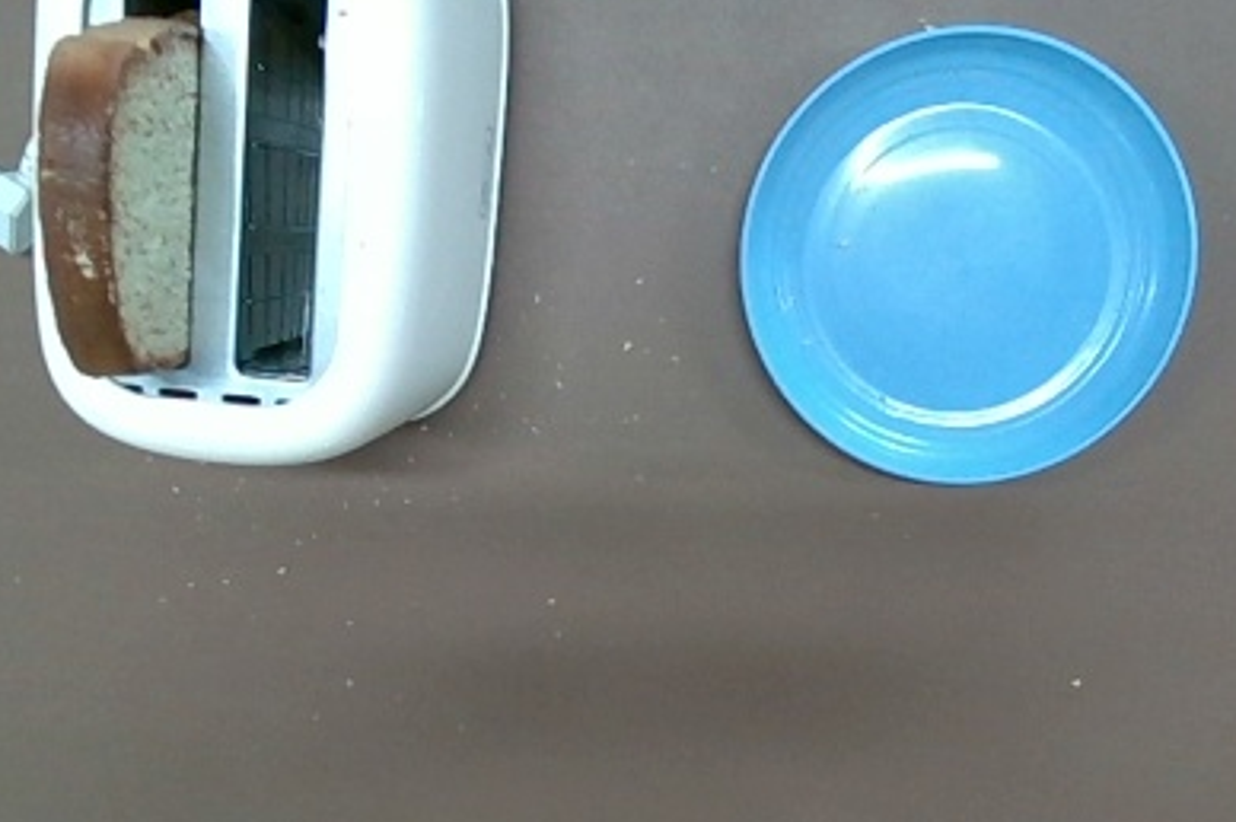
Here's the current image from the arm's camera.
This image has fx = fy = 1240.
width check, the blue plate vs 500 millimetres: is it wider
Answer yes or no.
no

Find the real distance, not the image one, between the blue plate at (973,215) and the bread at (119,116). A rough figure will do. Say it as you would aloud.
three hundred fifty-eight millimetres

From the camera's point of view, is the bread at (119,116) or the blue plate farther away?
the blue plate

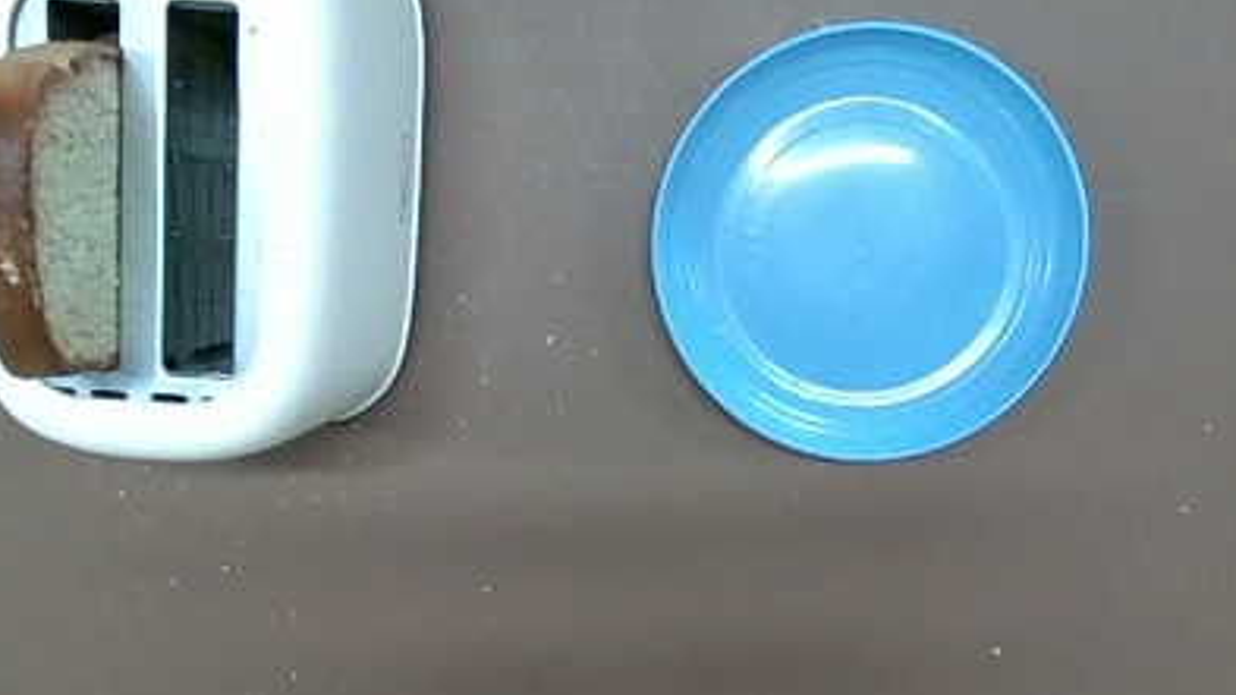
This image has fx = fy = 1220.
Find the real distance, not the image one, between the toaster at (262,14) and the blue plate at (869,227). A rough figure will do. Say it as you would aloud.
two hundred eighty-nine millimetres

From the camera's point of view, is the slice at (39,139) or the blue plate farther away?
the blue plate

